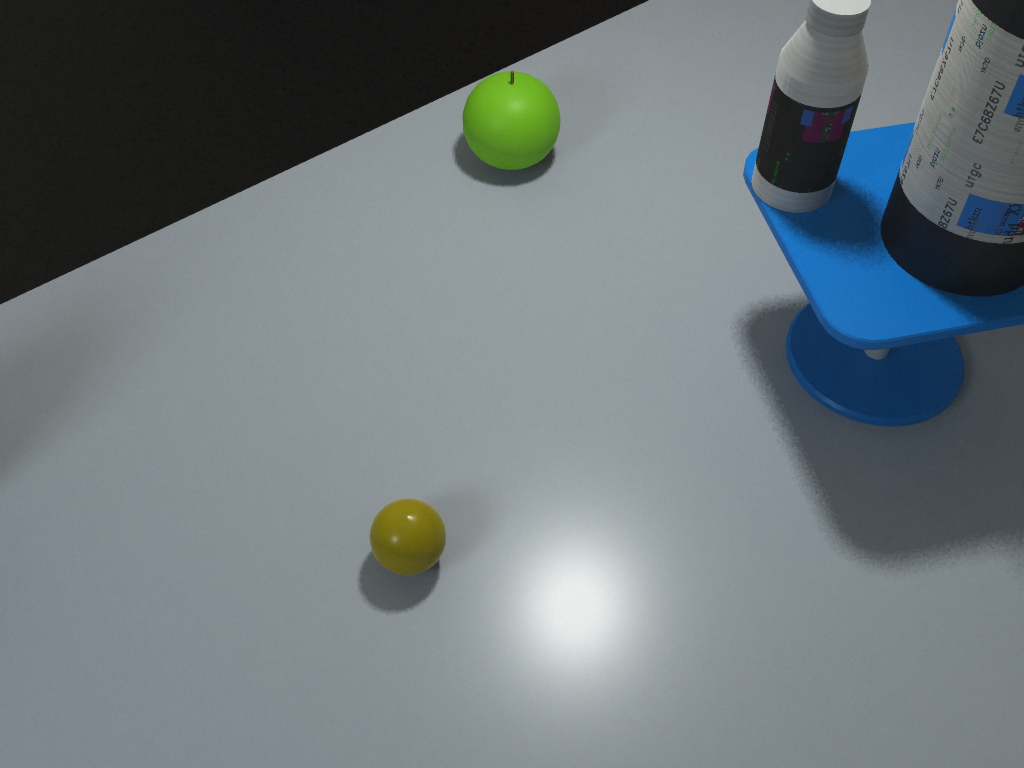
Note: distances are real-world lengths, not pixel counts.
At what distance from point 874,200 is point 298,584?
0.398 m

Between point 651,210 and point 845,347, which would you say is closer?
point 845,347

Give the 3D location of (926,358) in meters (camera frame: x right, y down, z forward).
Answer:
(0.270, -0.017, 0.760)

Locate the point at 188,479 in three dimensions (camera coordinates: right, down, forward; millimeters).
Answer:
(-195, 57, 702)

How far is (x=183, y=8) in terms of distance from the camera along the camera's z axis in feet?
8.396

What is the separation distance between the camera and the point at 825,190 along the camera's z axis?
2.182 ft

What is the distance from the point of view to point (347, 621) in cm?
64.5

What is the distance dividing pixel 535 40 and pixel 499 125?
175.9 centimetres

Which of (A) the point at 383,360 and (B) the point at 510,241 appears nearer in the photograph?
(A) the point at 383,360

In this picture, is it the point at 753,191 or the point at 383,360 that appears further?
the point at 383,360

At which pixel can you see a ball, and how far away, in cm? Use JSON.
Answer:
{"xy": [407, 536], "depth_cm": 63.3}

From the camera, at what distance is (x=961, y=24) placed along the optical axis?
0.548 metres

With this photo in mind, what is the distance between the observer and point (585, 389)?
2.460ft

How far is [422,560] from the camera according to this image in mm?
639

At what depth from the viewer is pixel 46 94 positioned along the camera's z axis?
7.756 ft

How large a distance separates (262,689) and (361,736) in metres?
0.060

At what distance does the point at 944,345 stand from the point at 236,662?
0.487 meters

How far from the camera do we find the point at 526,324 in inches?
30.88
